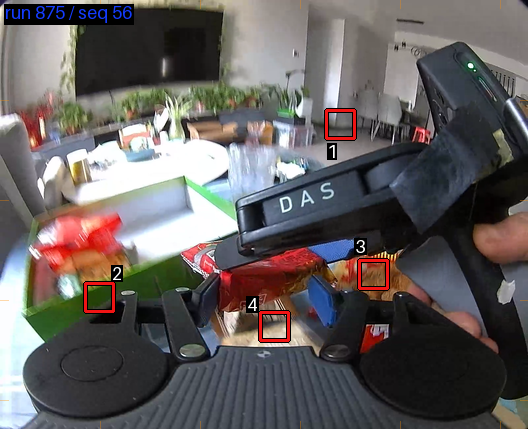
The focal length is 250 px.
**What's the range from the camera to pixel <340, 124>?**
4030 millimeters

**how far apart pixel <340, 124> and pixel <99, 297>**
4516 millimeters

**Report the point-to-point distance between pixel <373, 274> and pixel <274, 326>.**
105 millimeters

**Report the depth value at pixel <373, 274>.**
216 millimeters

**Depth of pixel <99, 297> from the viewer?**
179 millimeters

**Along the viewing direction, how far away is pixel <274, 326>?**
209 millimeters

